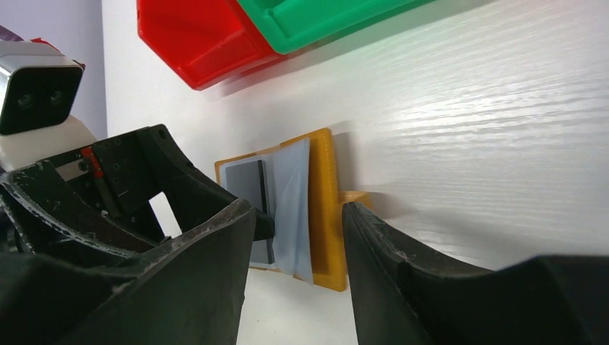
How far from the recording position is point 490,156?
15.1cm

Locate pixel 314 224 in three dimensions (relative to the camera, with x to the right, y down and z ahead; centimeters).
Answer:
(0.8, 3.5, 20.6)

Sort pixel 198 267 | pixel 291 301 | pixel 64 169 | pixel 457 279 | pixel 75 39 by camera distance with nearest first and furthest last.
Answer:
pixel 457 279, pixel 198 267, pixel 64 169, pixel 291 301, pixel 75 39

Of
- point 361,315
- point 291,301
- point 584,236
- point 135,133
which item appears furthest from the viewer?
point 291,301

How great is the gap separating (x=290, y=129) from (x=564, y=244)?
0.181 m

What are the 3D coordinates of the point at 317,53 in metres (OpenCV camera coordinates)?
(0.011, -0.086, 0.227)

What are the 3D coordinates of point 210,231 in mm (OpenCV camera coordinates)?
(-29, 19, 100)

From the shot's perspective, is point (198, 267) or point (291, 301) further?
point (291, 301)

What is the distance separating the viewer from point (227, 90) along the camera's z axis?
1.010 feet

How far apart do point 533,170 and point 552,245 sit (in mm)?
34

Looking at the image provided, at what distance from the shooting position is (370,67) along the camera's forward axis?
0.197 meters

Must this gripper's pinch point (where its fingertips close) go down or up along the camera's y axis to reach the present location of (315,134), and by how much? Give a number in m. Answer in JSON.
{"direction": "up", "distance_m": 0.043}

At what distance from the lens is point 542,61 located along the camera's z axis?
0.136 metres

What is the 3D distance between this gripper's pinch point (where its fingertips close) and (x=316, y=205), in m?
0.057

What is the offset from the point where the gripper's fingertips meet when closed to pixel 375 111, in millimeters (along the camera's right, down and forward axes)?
(49, -56, 46)

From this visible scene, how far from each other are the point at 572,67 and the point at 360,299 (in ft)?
0.430

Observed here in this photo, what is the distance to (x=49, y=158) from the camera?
6.80 inches

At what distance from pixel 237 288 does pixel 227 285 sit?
0.053 ft

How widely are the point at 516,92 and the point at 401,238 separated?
0.335 feet

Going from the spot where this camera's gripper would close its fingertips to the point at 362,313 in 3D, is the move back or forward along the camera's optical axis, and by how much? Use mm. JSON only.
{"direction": "back", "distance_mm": 46}

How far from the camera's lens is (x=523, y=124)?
142 millimetres

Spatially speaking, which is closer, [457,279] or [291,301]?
[457,279]

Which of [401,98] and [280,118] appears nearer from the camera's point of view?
[401,98]

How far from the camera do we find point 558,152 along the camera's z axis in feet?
0.437

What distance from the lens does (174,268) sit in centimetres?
6.7

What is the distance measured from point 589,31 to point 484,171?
6.9 centimetres

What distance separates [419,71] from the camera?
0.175 meters
